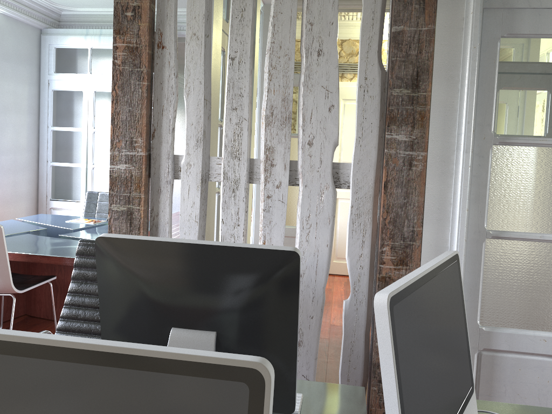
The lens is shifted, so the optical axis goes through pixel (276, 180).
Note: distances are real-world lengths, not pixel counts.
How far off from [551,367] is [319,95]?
1.57 m

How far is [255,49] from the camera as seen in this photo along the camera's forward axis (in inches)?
142

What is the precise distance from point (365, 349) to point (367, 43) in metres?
1.39

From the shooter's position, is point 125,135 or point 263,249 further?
point 125,135

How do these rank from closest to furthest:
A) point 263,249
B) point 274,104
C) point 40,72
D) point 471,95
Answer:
1. point 263,249
2. point 471,95
3. point 274,104
4. point 40,72

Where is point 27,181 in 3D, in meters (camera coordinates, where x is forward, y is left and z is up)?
(5.66, 2.95, -0.02)

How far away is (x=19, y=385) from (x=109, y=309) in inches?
25.9

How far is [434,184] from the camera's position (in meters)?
2.07

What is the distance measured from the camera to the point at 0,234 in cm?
289

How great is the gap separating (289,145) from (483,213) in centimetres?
90

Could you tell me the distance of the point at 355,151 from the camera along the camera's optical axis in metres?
2.15

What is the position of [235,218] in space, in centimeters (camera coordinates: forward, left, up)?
(225, 19, -18)

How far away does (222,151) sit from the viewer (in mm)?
2248

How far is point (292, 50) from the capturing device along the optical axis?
2169mm

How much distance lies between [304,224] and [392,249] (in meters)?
0.41

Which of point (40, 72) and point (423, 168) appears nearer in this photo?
point (423, 168)

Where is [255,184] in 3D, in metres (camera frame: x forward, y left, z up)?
(4.50, 0.20, -0.04)

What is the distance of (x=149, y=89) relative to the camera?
2.25 meters

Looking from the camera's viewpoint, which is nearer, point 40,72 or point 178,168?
point 178,168

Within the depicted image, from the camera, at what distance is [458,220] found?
6.69 feet

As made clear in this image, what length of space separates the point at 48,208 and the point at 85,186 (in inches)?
22.3

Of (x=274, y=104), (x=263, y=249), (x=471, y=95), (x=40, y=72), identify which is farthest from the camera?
(x=40, y=72)

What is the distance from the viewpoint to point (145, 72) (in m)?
2.23
